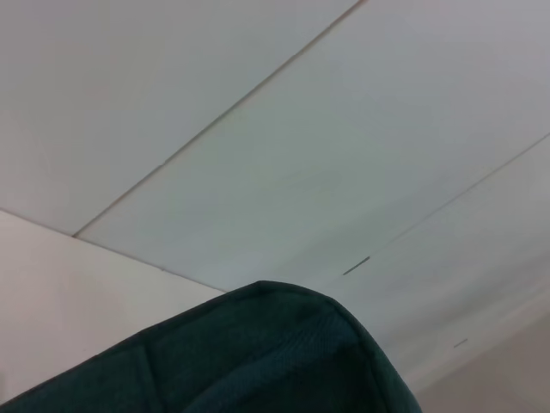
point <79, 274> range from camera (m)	0.410
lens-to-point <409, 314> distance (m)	0.939
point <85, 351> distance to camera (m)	0.367
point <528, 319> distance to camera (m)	1.416
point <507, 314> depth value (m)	1.242
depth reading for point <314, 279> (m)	0.670
